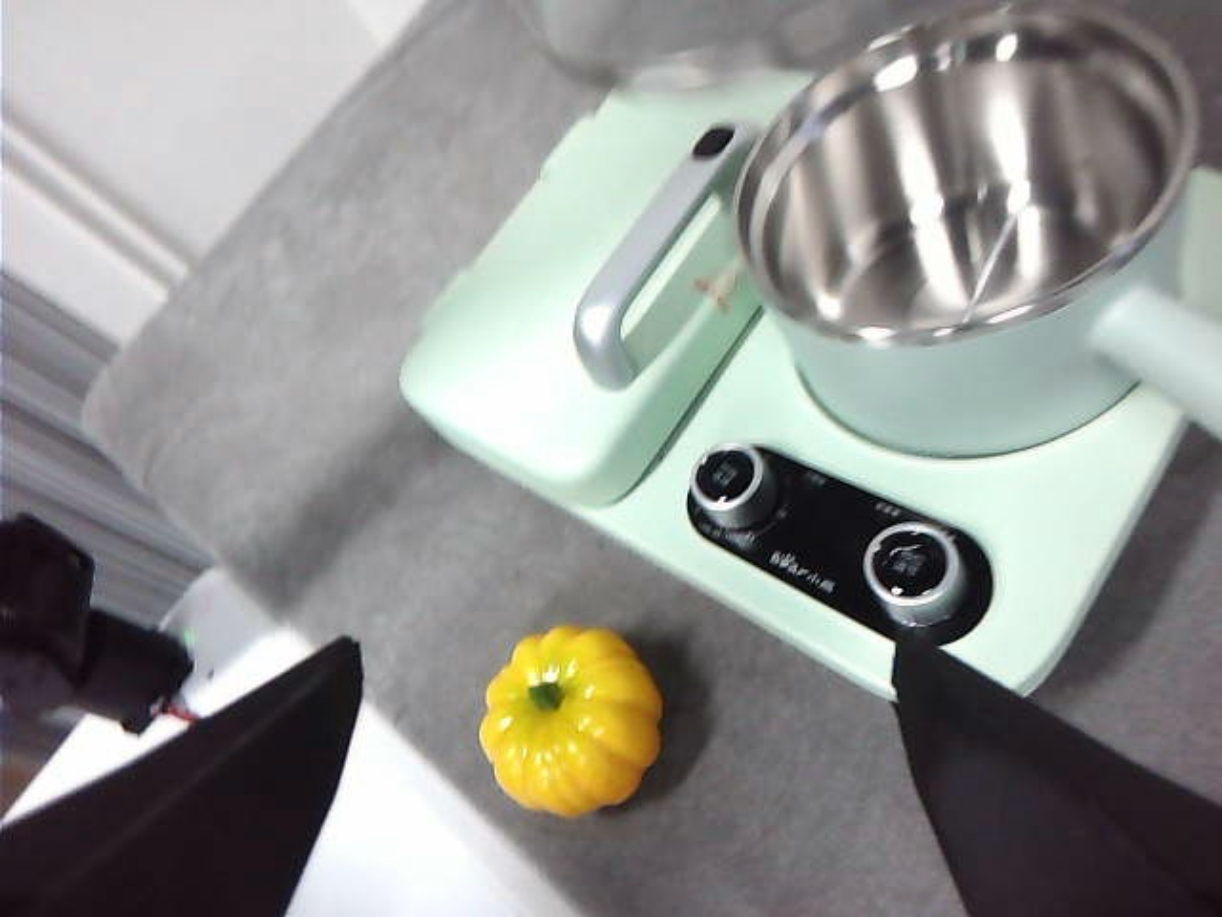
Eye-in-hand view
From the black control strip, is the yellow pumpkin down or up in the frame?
down
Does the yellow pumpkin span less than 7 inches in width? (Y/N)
Y
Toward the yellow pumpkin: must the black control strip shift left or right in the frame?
left
